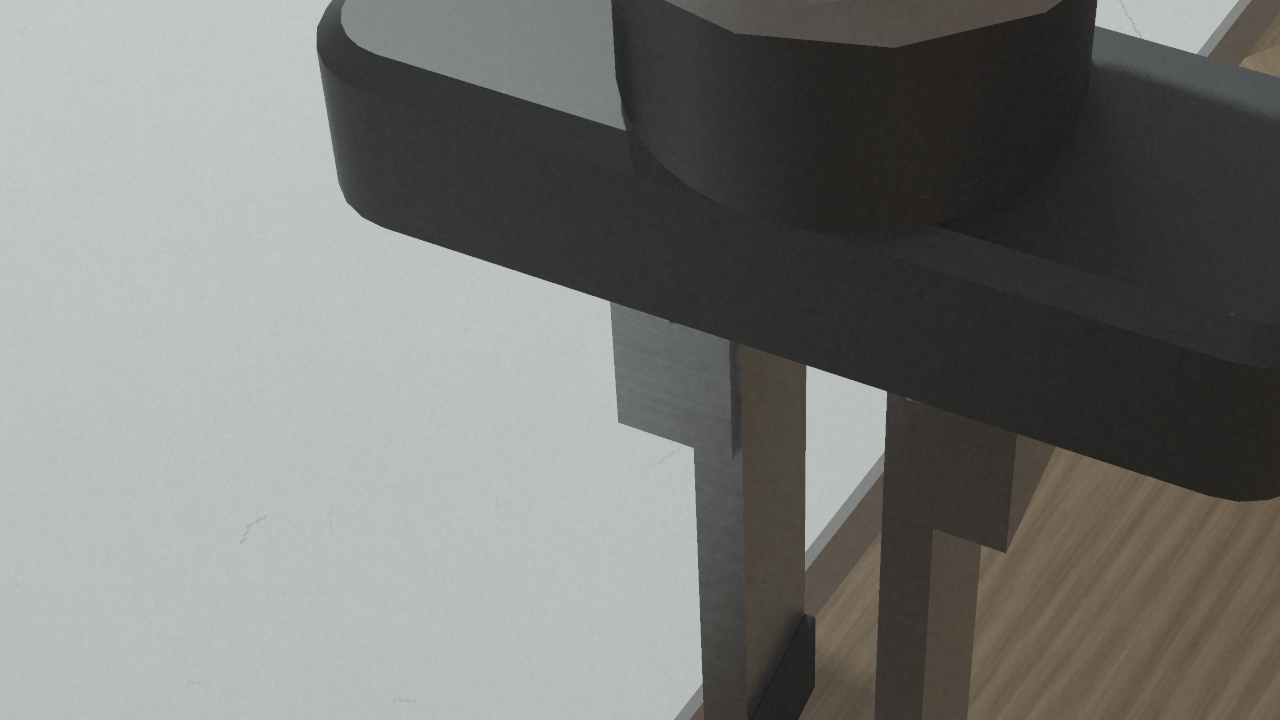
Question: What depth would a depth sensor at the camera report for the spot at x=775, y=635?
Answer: 48.5 centimetres, roughly.

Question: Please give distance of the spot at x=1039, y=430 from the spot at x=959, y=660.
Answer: Just about 10.4 centimetres.

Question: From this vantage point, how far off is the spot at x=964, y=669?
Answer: I'd estimate 48.5 centimetres.

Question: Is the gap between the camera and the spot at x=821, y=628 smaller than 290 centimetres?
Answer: yes

